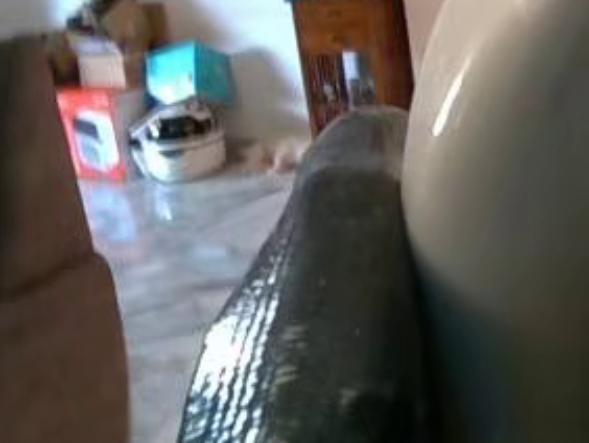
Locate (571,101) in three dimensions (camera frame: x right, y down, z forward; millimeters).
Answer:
(19, -8, 57)

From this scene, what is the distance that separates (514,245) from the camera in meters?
0.061

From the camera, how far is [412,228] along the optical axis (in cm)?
6.6

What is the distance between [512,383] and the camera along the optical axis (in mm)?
68

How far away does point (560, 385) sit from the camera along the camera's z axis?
67mm

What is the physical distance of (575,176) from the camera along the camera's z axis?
5.9 centimetres

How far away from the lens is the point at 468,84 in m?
0.059

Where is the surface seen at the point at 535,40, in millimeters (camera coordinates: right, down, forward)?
(17, -12, 56)

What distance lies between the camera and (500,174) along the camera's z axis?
59 millimetres

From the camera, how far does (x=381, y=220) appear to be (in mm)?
67

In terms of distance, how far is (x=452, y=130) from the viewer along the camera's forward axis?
6.1 cm

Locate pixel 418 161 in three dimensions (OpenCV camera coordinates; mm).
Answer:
(10, -5, 65)
